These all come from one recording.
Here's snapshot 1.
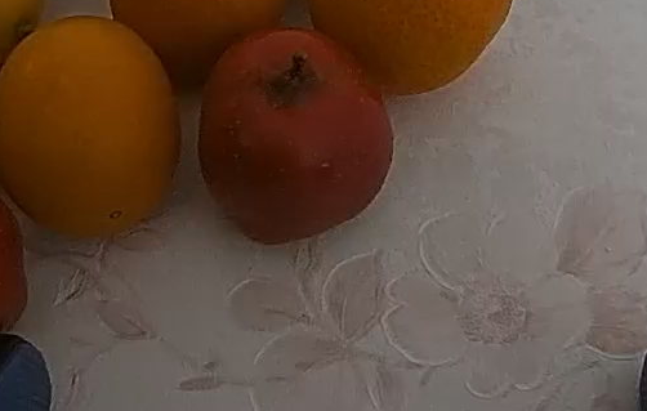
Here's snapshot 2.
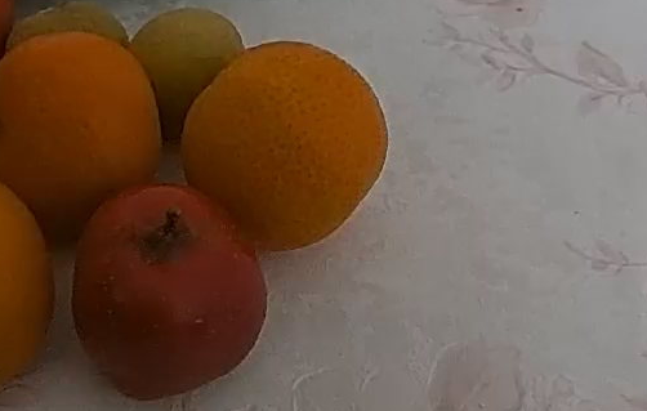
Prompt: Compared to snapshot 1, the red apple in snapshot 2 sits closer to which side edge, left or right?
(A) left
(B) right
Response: A

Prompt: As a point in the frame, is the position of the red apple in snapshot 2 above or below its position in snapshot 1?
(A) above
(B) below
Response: B

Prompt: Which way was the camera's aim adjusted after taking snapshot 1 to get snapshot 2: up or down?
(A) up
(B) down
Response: A

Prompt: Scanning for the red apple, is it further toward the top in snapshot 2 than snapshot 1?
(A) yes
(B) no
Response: B

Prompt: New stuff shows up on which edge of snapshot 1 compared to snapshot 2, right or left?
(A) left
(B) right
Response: A

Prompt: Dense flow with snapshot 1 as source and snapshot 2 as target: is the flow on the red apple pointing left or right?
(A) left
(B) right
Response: A

